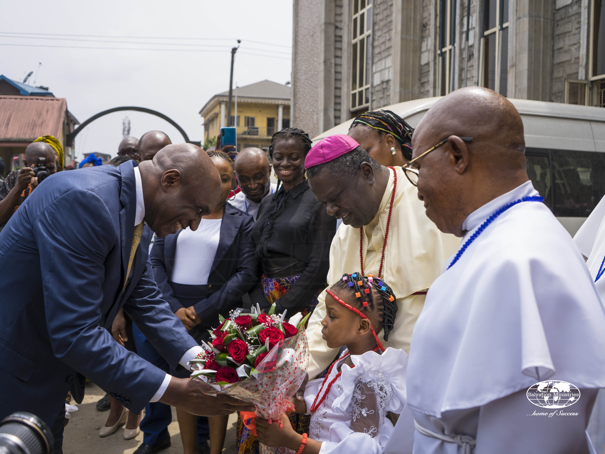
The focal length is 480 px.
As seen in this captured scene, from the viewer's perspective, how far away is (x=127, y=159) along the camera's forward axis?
515 cm

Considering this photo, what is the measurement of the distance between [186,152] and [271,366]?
114 cm

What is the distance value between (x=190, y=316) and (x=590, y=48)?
24.6 ft

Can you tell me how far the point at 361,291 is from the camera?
256 cm

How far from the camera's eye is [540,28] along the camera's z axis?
8.09 m

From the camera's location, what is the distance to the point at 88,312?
205 centimetres

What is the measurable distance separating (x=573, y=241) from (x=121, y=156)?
16.2 feet

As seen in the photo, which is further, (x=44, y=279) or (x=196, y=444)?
(x=196, y=444)

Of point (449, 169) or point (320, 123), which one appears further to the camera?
point (320, 123)

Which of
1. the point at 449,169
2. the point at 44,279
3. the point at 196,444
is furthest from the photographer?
the point at 196,444

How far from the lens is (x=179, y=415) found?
12.2 ft

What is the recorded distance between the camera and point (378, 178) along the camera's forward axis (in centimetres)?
277

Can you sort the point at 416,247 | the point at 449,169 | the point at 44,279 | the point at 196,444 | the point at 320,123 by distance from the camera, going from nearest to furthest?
the point at 449,169
the point at 44,279
the point at 416,247
the point at 196,444
the point at 320,123

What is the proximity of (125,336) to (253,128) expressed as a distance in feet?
168

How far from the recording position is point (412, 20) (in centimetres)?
1132

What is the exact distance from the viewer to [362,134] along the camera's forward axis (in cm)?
322

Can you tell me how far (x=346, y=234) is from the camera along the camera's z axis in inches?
116

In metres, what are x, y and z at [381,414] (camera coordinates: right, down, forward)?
(0.40, 0.94, 2.39)

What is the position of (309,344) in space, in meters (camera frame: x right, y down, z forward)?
(0.04, 0.70, 2.82)

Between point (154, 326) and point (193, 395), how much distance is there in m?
0.72

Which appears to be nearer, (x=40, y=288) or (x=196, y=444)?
(x=40, y=288)

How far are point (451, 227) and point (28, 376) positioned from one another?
6.44 ft

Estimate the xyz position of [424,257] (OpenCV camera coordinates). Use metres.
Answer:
(0.63, 0.16, 2.47)
